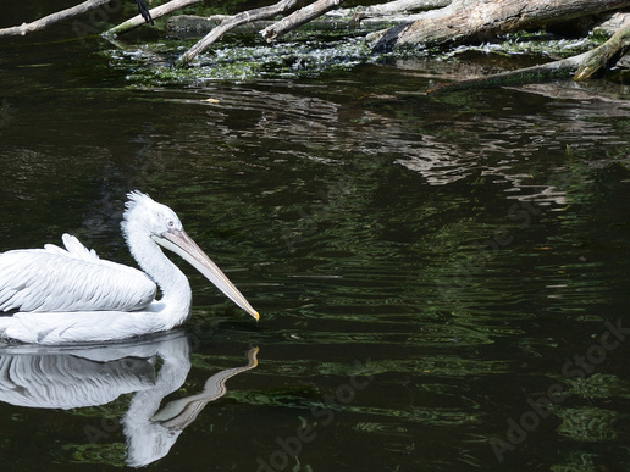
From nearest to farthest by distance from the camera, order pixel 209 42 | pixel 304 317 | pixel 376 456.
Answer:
pixel 376 456, pixel 304 317, pixel 209 42

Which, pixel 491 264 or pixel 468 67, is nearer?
pixel 491 264

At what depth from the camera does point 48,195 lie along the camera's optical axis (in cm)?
1240

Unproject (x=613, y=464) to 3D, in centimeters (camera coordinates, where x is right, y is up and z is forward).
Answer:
(94, -72, 766)

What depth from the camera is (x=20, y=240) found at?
36.9 feet

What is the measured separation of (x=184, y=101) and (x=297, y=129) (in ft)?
4.44

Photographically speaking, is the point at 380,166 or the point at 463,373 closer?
the point at 463,373

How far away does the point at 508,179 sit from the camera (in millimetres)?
12834

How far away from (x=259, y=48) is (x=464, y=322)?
9.15 meters

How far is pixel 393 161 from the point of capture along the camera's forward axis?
13395mm

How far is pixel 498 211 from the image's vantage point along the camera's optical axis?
11900 mm

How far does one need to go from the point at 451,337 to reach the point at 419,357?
0.34 meters

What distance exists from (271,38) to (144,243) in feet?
21.6

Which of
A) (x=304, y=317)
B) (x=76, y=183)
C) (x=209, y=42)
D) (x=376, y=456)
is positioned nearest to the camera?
(x=376, y=456)

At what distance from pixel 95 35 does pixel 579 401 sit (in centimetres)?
1121

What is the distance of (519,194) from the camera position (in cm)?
1237

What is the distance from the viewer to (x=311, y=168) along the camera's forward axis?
43.3 feet

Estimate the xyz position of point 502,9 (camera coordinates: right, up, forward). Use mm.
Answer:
(1363, 1653, 17576)

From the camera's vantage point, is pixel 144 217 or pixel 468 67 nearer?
pixel 144 217

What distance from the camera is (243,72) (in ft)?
56.3

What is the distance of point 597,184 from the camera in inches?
495

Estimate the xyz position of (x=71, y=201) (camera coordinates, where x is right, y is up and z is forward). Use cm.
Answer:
(-125, 18, 1229)

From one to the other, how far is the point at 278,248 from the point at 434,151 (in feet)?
9.17
